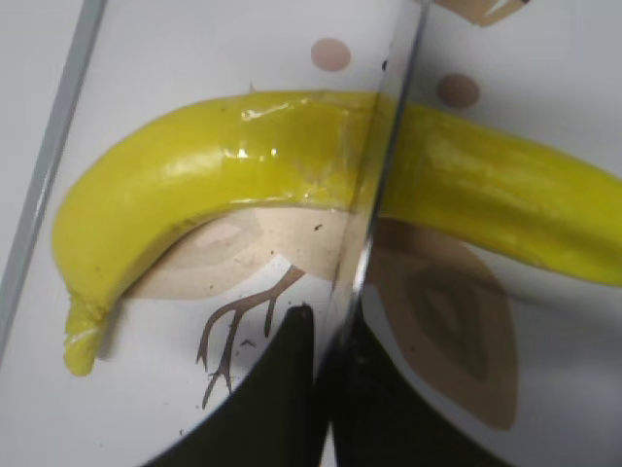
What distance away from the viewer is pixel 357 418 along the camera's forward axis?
7.2 cm

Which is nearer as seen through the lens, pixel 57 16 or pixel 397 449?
pixel 397 449

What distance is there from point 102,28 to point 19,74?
3.7 centimetres

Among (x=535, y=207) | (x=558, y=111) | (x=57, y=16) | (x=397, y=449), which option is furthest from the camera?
(x=57, y=16)

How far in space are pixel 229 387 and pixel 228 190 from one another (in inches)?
2.99

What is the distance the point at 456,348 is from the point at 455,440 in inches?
3.67

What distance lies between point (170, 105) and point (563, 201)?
125mm

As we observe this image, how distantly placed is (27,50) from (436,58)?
0.470 ft

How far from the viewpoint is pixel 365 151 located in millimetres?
122

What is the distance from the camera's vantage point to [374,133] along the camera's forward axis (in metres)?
0.12

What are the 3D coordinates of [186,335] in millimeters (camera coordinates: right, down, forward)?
(-44, 40, 167)

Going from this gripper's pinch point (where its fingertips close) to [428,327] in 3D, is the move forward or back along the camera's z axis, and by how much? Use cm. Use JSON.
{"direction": "forward", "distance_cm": 3.6}

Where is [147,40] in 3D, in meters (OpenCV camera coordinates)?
(-0.056, -0.061, 0.164)

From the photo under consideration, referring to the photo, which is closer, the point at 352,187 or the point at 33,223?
the point at 352,187

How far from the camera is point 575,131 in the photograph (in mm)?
149

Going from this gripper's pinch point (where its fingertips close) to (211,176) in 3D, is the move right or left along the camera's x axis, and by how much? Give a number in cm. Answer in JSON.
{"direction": "left", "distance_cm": 3.0}

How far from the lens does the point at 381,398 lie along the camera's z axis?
7.8cm

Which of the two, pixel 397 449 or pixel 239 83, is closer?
pixel 397 449

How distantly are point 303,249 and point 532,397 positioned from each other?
0.286ft

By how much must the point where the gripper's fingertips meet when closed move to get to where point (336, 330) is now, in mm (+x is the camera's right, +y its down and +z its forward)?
(3, -8, -14)

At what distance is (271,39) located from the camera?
158 millimetres

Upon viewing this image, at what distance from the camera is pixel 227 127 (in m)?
0.13

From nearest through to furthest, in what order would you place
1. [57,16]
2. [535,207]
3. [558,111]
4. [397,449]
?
[397,449] → [535,207] → [558,111] → [57,16]

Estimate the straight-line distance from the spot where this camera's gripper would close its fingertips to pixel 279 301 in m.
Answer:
0.04

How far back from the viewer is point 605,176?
12.1 cm

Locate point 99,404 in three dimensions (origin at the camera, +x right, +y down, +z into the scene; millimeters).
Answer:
(-77, 67, 173)

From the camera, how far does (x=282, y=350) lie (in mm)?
94
